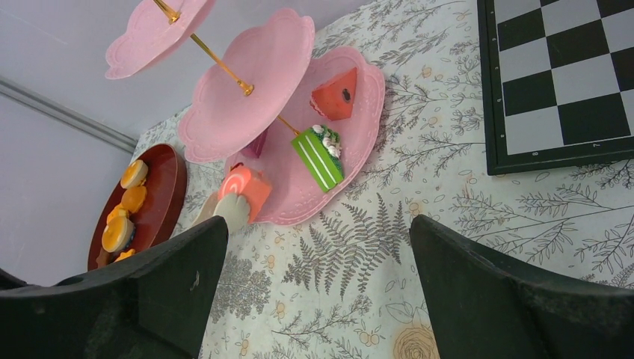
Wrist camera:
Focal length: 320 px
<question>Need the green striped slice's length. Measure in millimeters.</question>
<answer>69 mm.</answer>
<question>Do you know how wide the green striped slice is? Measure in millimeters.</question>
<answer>28 mm.</answer>
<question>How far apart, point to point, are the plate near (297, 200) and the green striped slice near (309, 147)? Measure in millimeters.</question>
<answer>69 mm.</answer>
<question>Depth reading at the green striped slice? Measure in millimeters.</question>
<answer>362 mm.</answer>
